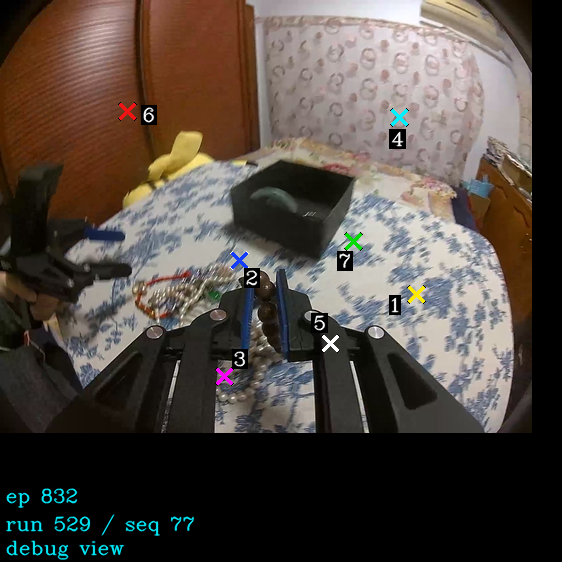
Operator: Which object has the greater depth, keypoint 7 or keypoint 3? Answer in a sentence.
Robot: Keypoint 7 is farther.
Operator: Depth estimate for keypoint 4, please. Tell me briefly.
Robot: Maybe 1.469 metres.
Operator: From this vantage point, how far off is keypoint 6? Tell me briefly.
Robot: Around 0.654 metres.
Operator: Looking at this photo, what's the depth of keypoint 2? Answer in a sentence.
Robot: I'd say 0.232 metres.
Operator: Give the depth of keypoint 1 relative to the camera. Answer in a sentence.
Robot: That's 0.170 metres.
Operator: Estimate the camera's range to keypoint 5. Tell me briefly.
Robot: Around 0.060 metres.
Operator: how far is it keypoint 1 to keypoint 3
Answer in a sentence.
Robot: They're about 0.209 metres apart.
